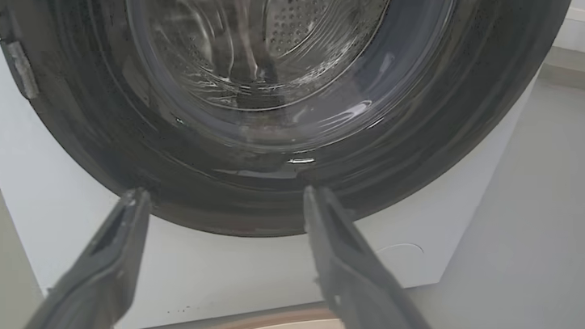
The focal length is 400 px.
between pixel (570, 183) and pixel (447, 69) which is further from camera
Pixel (570, 183).
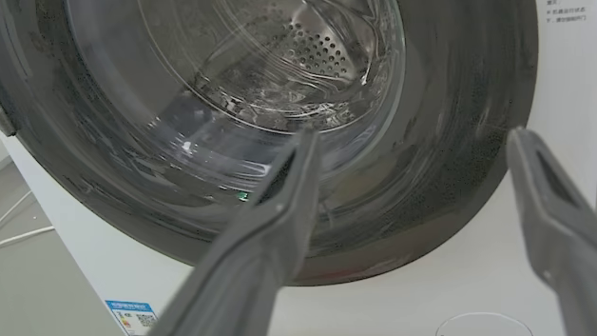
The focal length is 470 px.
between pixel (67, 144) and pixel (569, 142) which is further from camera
Pixel (67, 144).
